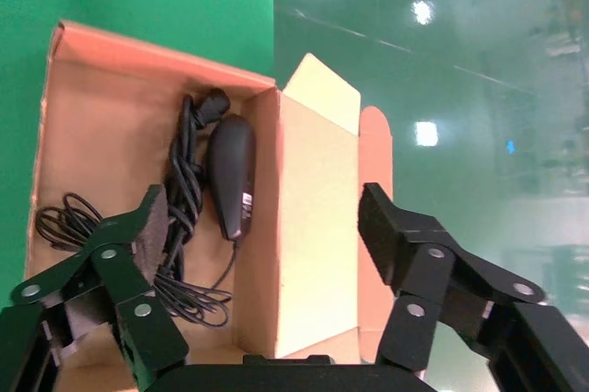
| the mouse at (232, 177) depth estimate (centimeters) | 31.1 |
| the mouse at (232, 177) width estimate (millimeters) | 38 |
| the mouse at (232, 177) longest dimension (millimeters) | 103 |
